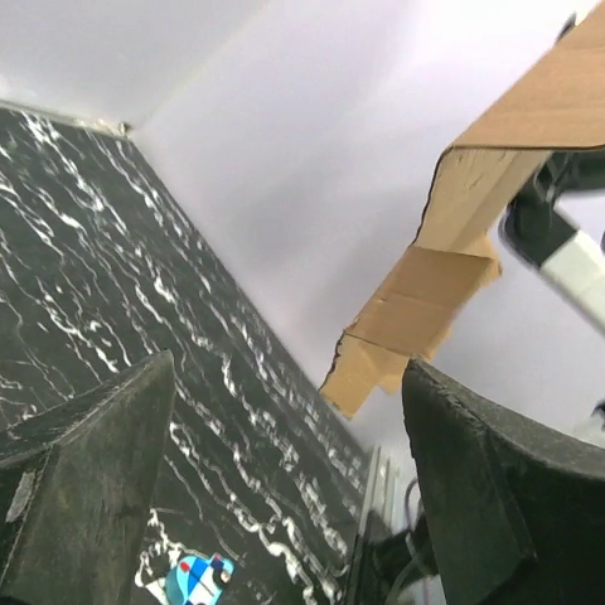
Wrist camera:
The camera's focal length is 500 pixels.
From the end effector fingertips to the toy car it is 11.9 in.
